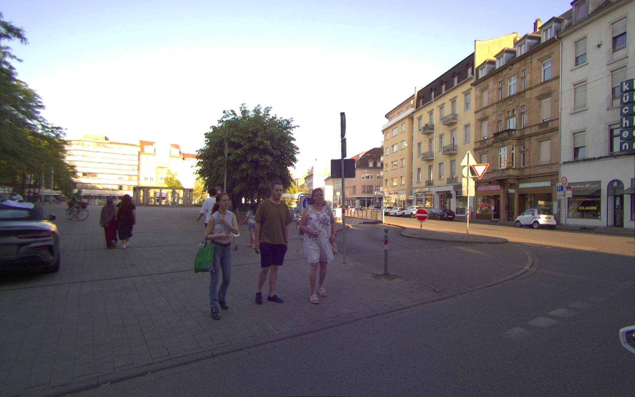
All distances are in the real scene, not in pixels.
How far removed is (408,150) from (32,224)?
2239 inches

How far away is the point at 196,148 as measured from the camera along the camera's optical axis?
82.9 feet

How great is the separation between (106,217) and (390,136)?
6011 cm

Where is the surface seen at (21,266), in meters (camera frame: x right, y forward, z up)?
(-5.26, 5.73, -1.10)

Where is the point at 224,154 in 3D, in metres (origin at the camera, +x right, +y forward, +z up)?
(-5.58, 19.02, 2.62)

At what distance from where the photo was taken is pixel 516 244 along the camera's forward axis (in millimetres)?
12922

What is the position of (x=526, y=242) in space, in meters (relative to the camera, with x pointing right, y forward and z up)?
(8.57, 13.50, -1.65)

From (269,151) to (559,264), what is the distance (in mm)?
15204

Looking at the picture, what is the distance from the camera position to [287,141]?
19.8 meters

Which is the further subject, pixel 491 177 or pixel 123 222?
pixel 491 177

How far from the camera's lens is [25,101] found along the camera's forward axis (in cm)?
3032

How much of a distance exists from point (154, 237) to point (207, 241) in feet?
28.2

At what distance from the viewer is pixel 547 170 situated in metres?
29.2

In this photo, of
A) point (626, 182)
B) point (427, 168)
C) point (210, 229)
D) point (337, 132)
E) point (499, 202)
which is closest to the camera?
point (210, 229)

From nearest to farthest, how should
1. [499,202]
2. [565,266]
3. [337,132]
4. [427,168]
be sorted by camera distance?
[337,132]
[565,266]
[499,202]
[427,168]

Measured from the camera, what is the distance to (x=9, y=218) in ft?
19.4

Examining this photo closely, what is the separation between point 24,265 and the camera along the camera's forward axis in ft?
18.9

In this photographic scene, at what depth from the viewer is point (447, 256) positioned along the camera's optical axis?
380 inches

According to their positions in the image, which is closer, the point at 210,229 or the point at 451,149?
the point at 210,229

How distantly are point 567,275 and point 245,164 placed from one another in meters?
15.6

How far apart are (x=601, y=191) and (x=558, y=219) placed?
165 inches

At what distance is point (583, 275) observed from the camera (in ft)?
23.4

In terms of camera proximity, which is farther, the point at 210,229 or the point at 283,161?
the point at 283,161
